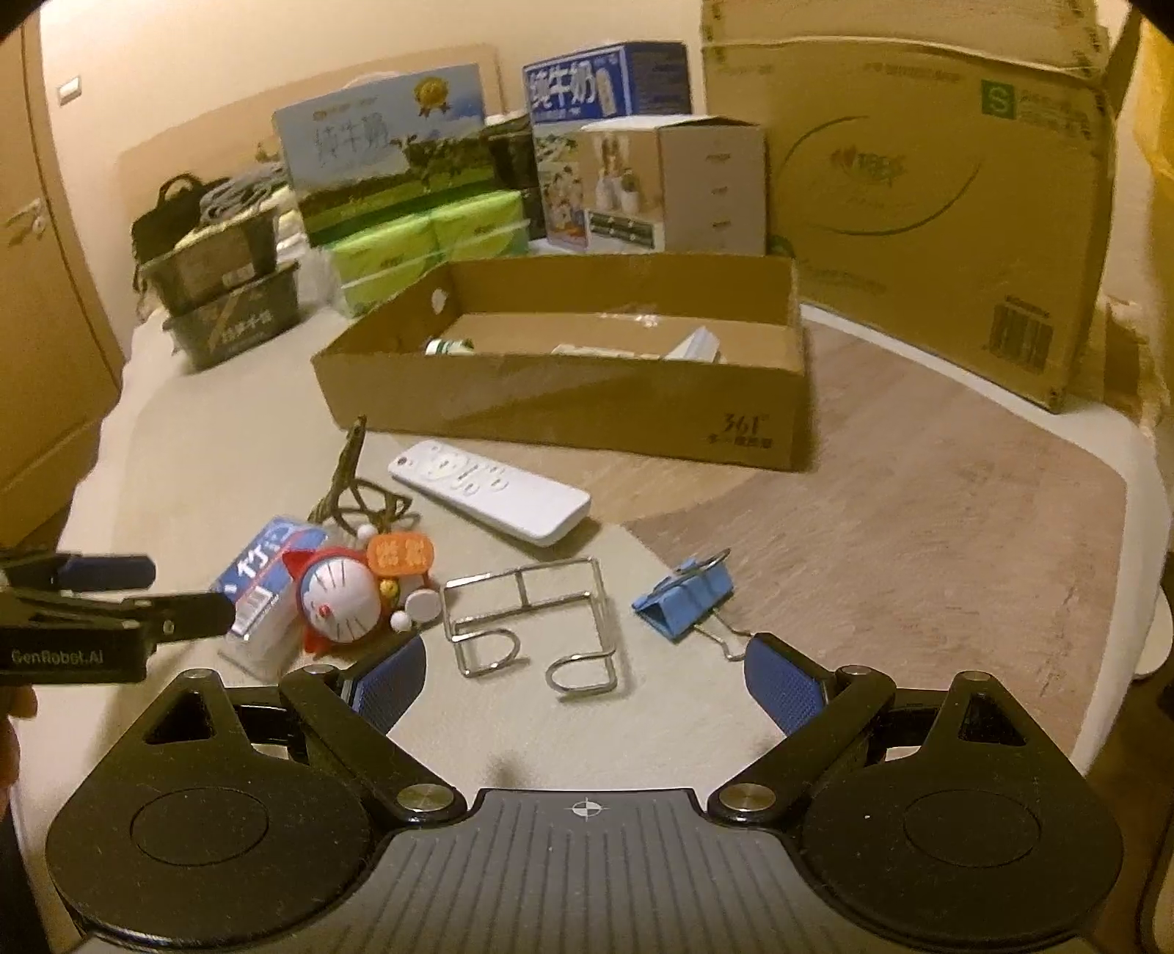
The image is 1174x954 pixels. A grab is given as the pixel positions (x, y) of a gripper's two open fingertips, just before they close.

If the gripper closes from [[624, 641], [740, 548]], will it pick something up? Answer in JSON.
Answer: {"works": true}

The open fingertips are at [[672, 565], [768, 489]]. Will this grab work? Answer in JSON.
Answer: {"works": false, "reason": "slips"}

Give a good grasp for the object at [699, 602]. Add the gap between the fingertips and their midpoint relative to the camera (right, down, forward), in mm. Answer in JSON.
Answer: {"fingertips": [[631, 639], [741, 554]], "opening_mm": 70, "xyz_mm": [47, 39, 243]}

